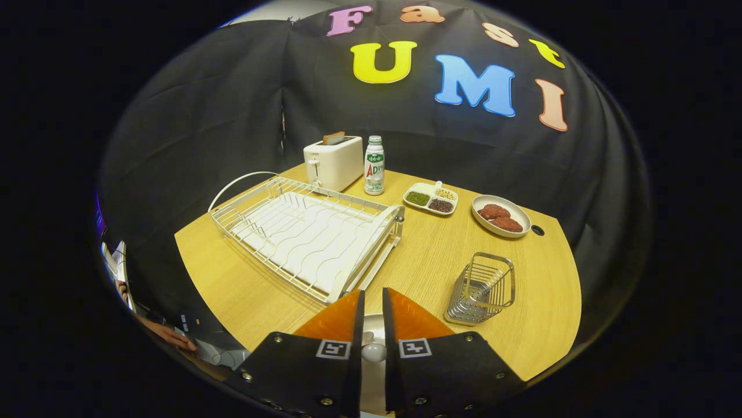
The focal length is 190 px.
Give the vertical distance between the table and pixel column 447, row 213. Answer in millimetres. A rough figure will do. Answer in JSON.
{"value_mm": 16}
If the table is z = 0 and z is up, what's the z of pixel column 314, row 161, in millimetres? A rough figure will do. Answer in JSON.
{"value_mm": 142}
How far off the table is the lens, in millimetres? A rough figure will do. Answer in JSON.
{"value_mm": 298}
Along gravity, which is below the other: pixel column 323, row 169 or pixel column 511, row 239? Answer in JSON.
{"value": "pixel column 511, row 239"}
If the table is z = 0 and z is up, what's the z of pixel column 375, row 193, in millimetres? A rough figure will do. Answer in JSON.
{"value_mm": 17}
